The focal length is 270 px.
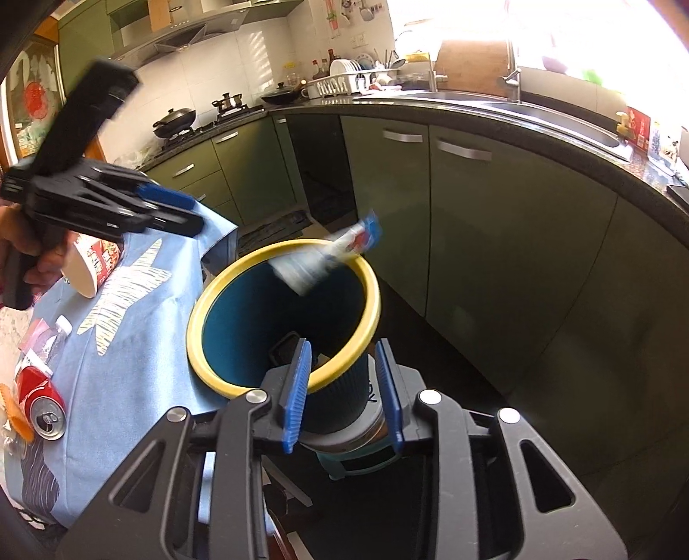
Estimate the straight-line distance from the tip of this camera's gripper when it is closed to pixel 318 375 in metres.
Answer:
0.097

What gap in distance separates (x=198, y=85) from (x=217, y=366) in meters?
2.123

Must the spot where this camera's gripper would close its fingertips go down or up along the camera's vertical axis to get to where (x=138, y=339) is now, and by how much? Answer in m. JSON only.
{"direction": "down", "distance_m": 0.024}

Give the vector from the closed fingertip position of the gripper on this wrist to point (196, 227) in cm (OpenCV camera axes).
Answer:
(-10.6, -7.6, 3.9)

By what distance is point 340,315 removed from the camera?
384 millimetres

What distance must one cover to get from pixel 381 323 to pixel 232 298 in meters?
0.740

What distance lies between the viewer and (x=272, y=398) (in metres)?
0.079

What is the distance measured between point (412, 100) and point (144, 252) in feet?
2.221

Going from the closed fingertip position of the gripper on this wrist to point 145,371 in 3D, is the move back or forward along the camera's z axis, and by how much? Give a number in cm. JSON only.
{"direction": "forward", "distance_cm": 5.7}

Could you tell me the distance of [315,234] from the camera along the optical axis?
1577mm

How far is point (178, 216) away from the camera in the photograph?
0.155 meters

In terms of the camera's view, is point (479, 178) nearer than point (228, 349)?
No

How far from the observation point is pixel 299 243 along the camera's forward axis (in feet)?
1.176

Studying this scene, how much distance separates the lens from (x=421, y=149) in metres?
0.533

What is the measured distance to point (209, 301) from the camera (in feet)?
1.043

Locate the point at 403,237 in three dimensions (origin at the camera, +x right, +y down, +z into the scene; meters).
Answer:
(0.192, -0.142, 0.802)

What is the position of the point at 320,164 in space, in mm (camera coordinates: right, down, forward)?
(-96, -529, 1104)

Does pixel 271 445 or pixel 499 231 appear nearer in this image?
pixel 271 445

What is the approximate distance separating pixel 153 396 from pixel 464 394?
0.841 metres

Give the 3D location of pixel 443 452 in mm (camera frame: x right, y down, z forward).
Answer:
(26, 43, 53)

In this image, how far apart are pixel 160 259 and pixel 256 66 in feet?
6.699

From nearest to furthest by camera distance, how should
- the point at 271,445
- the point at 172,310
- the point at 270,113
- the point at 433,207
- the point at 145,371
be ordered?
the point at 271,445
the point at 145,371
the point at 172,310
the point at 433,207
the point at 270,113

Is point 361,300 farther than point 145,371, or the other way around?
point 361,300

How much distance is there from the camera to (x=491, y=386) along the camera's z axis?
0.725m

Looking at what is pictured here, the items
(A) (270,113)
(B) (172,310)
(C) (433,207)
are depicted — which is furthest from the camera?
(A) (270,113)

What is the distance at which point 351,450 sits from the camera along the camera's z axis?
424mm

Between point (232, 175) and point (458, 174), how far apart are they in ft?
4.662
